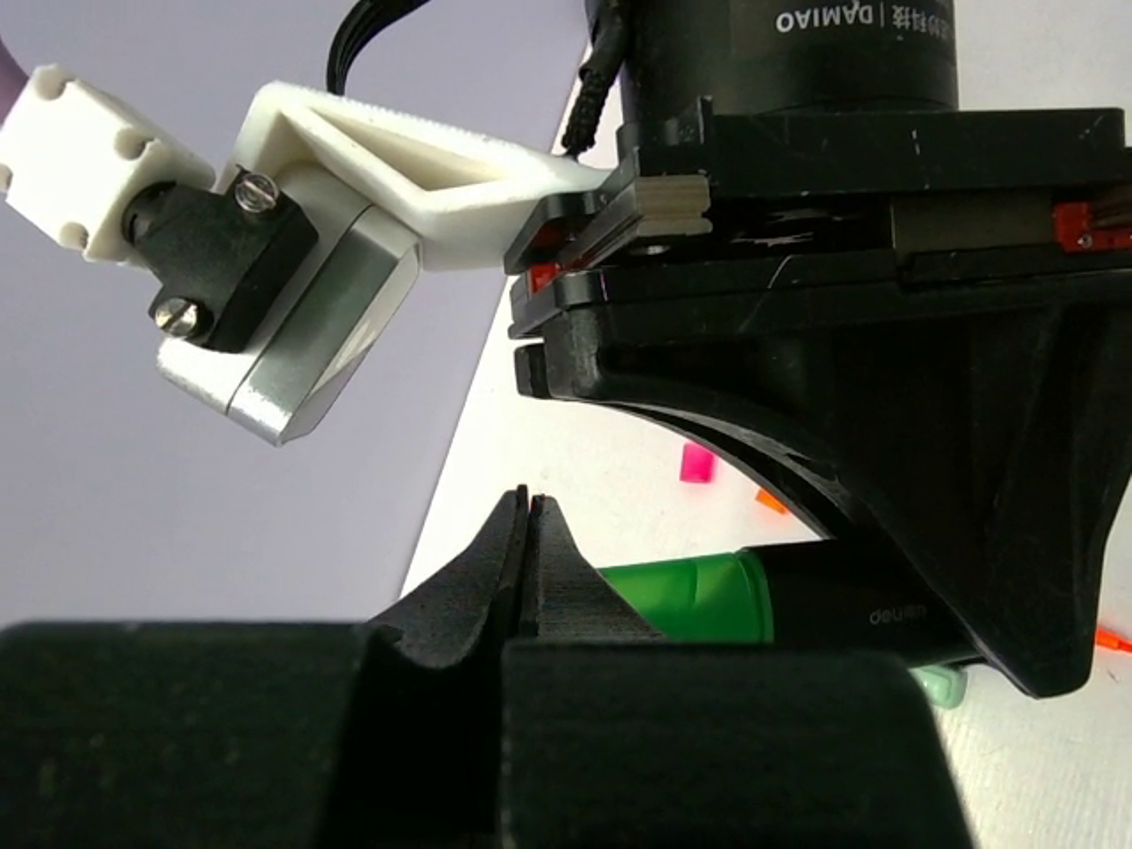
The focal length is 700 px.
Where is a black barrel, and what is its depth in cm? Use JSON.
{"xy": [761, 57], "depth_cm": 10.1}
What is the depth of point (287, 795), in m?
0.030
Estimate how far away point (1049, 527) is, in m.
0.122
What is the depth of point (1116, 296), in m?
0.106
